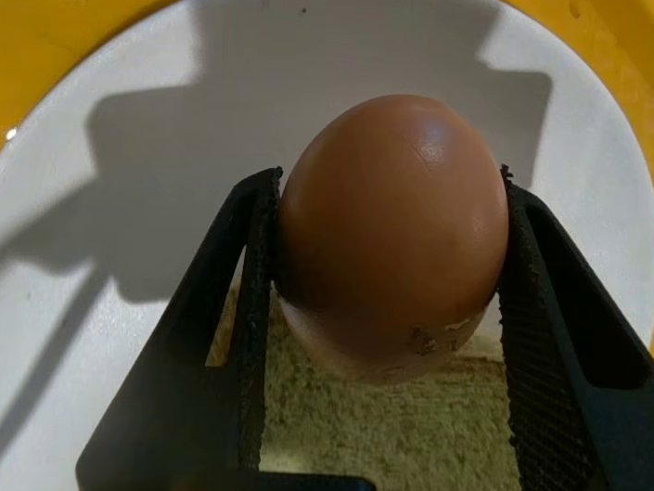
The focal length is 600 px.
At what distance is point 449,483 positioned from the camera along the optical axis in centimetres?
17.5

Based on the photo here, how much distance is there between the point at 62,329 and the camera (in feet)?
0.460

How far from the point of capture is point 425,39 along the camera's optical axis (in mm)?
136

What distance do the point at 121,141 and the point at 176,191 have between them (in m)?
0.017

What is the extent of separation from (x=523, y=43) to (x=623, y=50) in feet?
0.151

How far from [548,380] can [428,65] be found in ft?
0.276

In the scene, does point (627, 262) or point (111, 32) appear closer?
point (111, 32)

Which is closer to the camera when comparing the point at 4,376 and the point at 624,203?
the point at 4,376

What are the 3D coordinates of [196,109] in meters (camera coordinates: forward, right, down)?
(0.130, -0.029, -0.030)

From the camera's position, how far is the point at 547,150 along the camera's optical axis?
15.9 centimetres

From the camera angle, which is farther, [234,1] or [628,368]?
[234,1]

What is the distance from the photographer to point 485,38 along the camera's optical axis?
139mm

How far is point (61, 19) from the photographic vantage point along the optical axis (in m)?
0.128

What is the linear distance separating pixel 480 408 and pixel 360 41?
4.16 inches

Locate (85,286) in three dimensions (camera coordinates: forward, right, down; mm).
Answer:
(138, -56, 9)

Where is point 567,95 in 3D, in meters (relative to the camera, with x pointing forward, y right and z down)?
(0.152, 0.062, -0.039)

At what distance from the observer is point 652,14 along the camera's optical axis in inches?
6.09

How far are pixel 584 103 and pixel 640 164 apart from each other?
0.028 meters

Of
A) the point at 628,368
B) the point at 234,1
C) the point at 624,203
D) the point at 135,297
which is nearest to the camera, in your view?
the point at 628,368

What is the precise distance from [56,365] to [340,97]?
0.093 meters

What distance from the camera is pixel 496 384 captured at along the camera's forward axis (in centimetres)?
16.8

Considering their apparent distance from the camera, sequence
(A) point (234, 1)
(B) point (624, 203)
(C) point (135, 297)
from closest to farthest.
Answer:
(A) point (234, 1)
(C) point (135, 297)
(B) point (624, 203)

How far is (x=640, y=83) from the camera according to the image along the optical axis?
173mm
